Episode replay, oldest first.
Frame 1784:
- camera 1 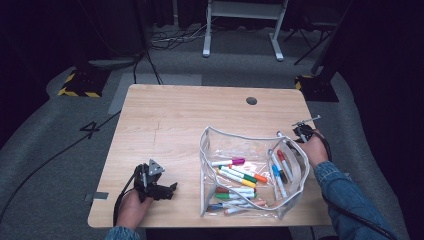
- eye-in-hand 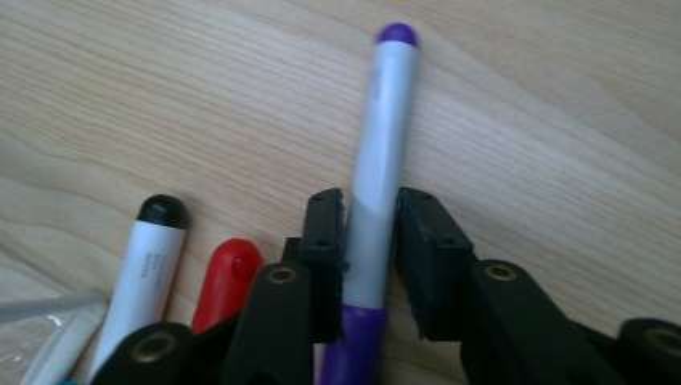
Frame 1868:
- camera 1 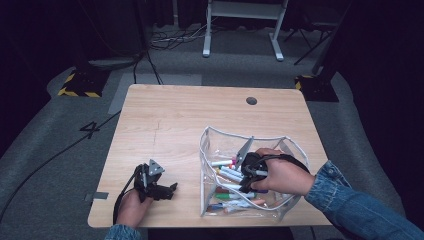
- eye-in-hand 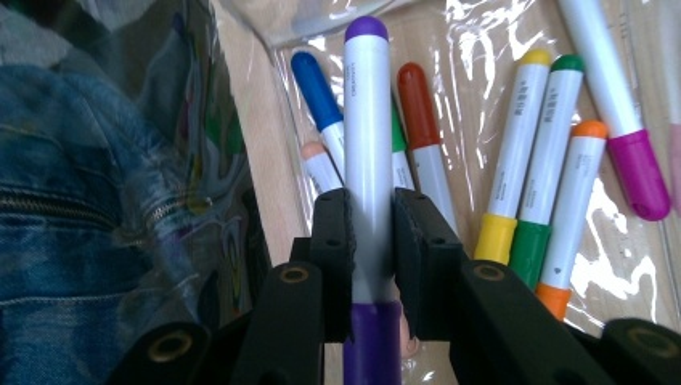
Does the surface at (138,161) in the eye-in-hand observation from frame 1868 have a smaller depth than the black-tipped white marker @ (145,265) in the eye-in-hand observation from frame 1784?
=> No
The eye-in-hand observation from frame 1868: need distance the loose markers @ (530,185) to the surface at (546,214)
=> 1.7 cm
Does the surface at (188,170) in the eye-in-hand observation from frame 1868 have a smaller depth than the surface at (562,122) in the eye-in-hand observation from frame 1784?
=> No
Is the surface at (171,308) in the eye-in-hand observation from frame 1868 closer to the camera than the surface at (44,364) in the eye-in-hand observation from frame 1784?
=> No
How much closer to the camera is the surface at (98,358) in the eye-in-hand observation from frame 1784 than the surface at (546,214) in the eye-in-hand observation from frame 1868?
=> 8.2 cm
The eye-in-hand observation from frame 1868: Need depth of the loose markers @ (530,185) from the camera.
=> 18.4 cm
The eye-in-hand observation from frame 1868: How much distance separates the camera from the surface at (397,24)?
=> 20.2 cm
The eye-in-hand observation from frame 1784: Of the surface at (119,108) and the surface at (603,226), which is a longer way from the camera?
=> The surface at (119,108)
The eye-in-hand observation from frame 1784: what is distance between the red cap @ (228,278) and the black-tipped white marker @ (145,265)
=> 2.6 cm
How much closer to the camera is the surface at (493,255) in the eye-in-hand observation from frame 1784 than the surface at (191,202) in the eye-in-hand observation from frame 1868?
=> 15.3 cm
